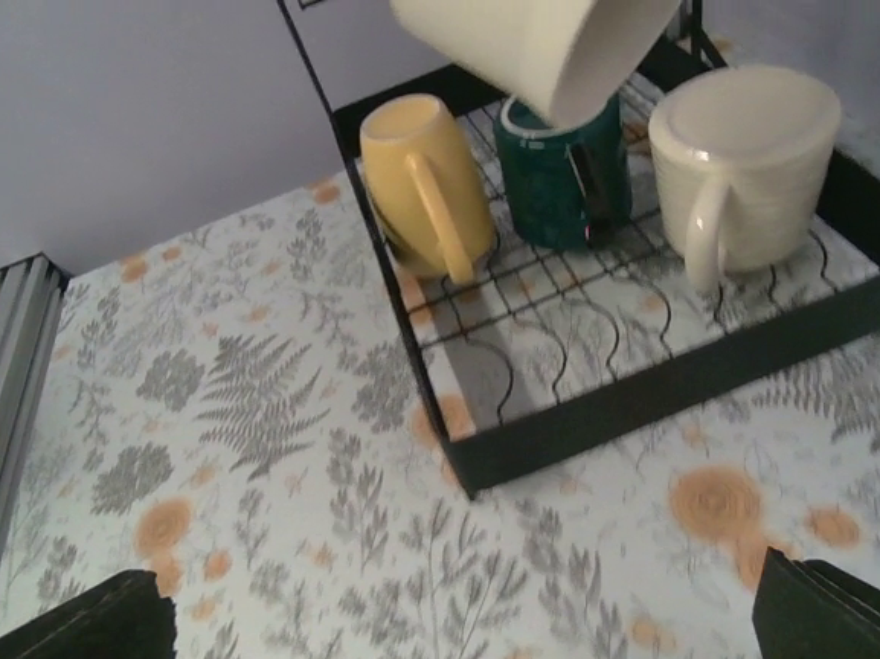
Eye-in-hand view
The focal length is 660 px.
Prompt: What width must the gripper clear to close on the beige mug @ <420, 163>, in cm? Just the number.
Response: 7.3

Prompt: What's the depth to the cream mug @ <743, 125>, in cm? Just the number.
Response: 36.2

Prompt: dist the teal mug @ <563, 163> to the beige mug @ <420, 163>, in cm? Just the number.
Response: 9.0

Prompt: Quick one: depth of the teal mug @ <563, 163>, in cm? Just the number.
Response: 41.1

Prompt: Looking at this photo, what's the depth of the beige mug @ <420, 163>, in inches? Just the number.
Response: 16.2

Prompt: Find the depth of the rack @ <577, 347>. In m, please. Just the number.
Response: 0.436

